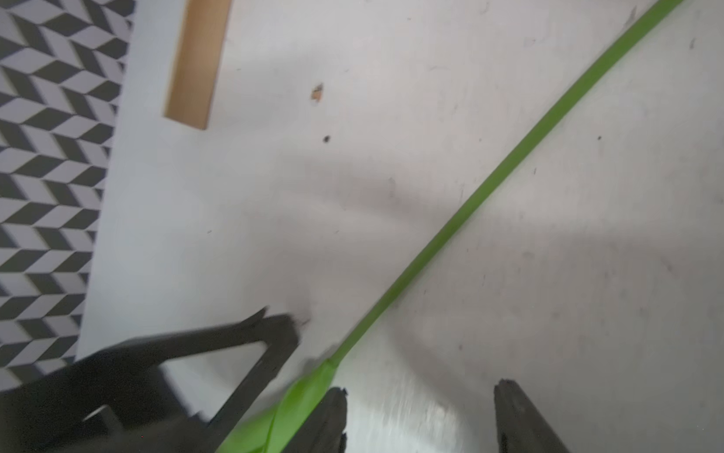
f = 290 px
Pick the nearer of pixel (145, 180) and pixel (404, 123).
=> Pixel (404, 123)
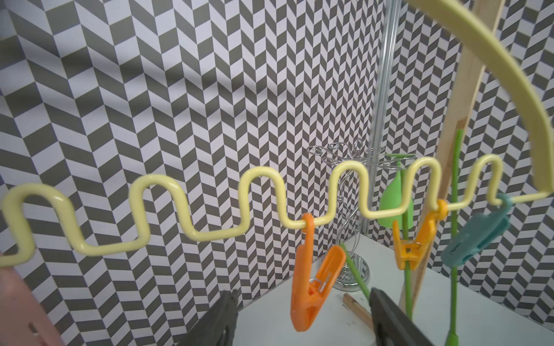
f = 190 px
Pick the nearer of pixel (153, 45) and pixel (483, 151).
=> Pixel (153, 45)
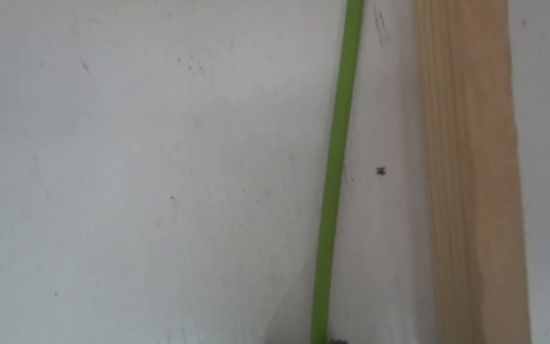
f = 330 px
Pick the nearer of pixel (487, 156) and pixel (530, 73).
=> Pixel (487, 156)
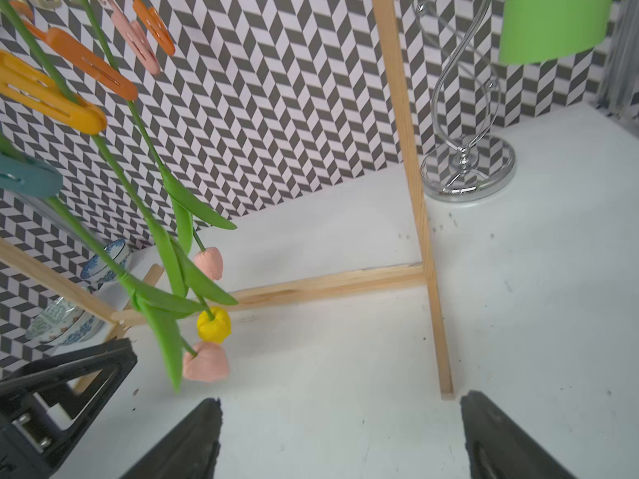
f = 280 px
Pick the nearer of pixel (485, 416) and pixel (633, 50).
=> Pixel (485, 416)
